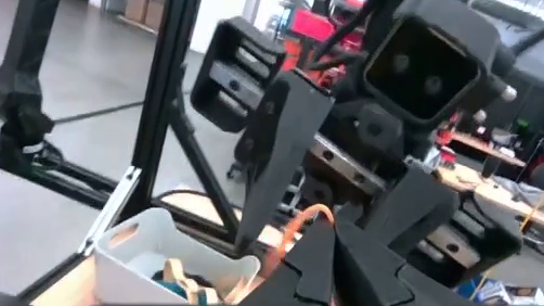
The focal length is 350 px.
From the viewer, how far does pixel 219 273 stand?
53.9 cm

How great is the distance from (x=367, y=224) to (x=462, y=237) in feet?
0.212

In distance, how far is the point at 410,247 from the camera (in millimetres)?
159

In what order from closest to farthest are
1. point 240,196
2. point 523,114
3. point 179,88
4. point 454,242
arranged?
point 454,242 → point 179,88 → point 240,196 → point 523,114

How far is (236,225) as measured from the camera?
587mm

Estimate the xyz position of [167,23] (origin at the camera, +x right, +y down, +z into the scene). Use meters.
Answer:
(-0.147, -0.182, 0.516)

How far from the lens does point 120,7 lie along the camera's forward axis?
5.878 m

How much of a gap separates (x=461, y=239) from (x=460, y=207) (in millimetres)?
18

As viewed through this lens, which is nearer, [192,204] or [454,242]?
[454,242]

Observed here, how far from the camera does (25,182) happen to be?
1967mm

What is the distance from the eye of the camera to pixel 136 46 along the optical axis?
551.4 centimetres

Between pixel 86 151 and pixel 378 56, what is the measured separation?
2664 mm

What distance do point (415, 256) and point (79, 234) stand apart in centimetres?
184.8

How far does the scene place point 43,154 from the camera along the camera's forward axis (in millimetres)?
681

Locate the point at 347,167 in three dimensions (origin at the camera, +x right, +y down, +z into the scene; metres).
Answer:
(0.039, 0.008, 0.180)

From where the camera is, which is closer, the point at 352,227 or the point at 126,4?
the point at 352,227

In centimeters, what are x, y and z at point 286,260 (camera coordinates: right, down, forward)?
(0.3, 2.3, 7.4)

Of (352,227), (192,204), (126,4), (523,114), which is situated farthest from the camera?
(126,4)

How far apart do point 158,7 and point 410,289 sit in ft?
20.835

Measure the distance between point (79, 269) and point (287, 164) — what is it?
47.6cm

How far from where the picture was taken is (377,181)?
0.178 m

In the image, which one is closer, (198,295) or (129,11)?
(198,295)

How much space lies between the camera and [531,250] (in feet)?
11.357
